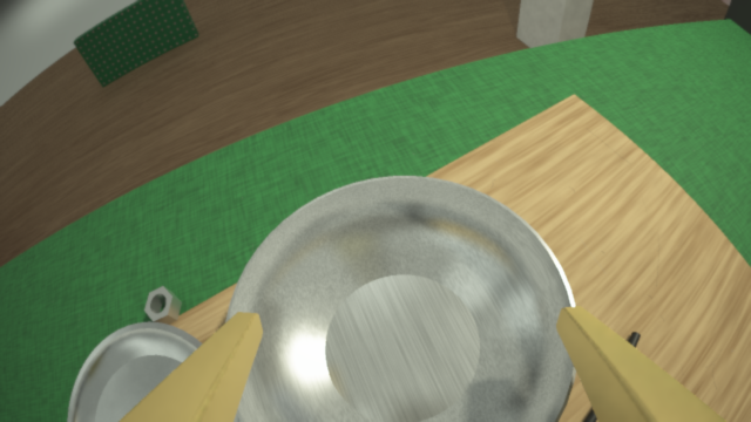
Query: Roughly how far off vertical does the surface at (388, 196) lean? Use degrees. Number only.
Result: 22
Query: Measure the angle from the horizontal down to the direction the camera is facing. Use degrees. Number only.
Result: 56
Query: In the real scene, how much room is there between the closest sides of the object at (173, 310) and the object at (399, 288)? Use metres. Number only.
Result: 0.063
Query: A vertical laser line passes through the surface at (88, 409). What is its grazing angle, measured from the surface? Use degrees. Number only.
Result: 64
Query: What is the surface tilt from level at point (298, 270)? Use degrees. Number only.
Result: 43
